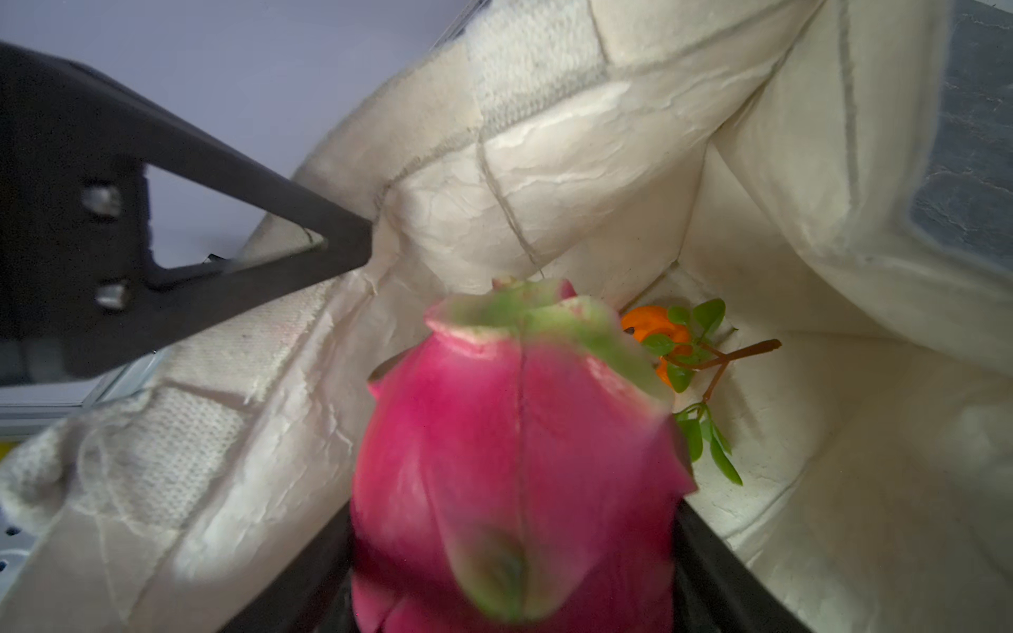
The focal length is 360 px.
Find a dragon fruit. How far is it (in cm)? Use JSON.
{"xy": [522, 482], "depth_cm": 6.4}
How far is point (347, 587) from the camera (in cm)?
7.4
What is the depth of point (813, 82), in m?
0.101
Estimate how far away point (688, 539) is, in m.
0.073
